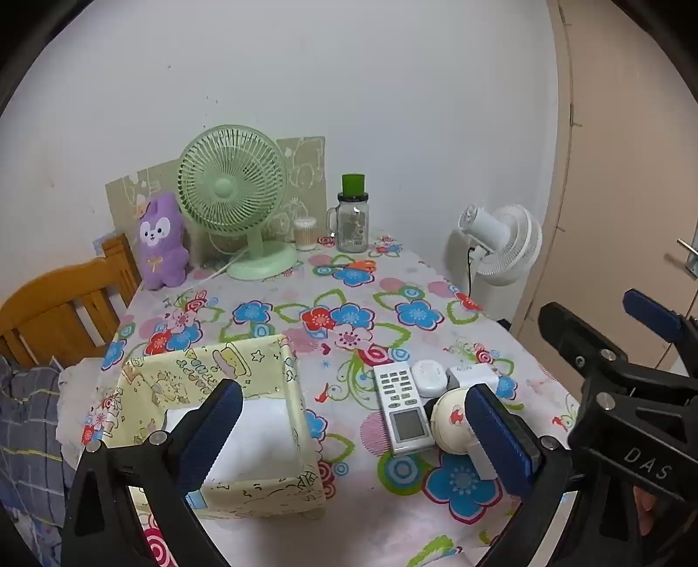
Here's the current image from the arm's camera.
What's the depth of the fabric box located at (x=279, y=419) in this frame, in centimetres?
28.0 centimetres
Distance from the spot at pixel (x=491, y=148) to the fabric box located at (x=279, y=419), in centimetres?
101.8 centimetres
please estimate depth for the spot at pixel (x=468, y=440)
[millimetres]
236 millimetres
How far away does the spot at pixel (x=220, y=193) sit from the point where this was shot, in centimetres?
39.0 centimetres
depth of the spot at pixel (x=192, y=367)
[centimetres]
24.3 centimetres
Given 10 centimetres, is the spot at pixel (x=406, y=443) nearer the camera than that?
no
